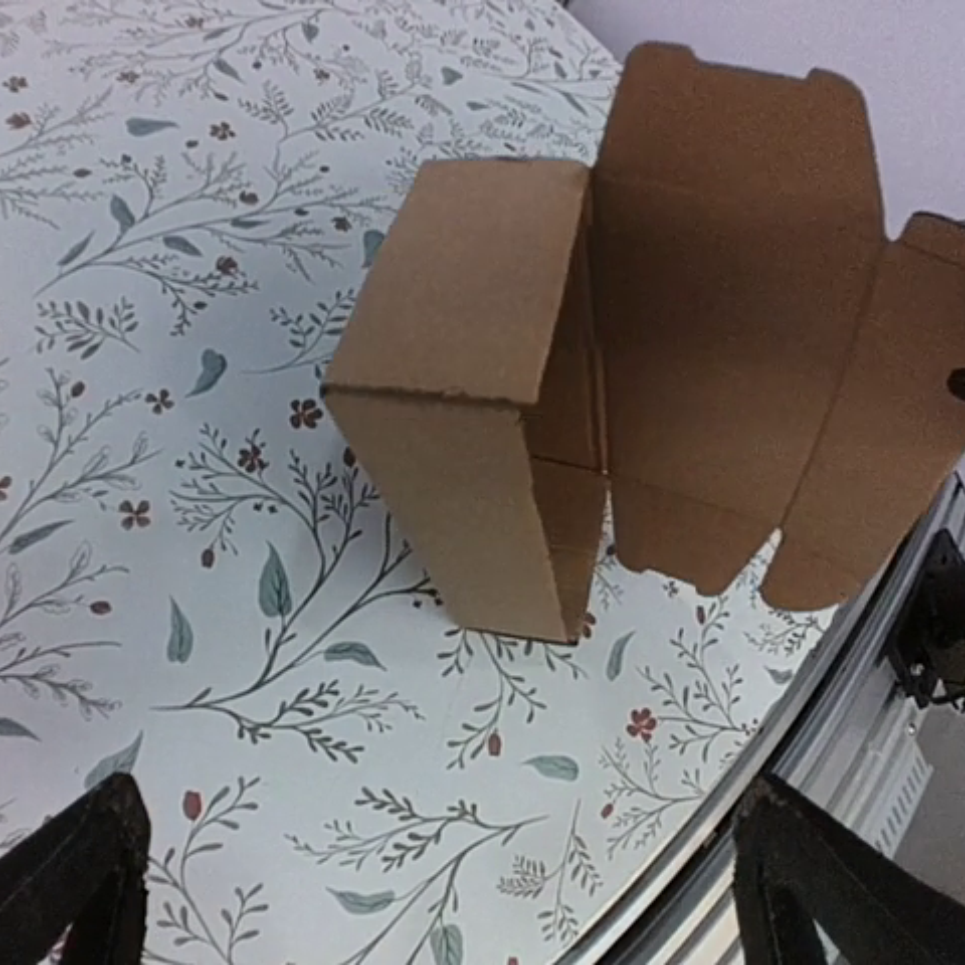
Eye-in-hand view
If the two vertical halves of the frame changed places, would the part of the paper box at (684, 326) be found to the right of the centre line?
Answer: no
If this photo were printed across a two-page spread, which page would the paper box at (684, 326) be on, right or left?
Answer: right
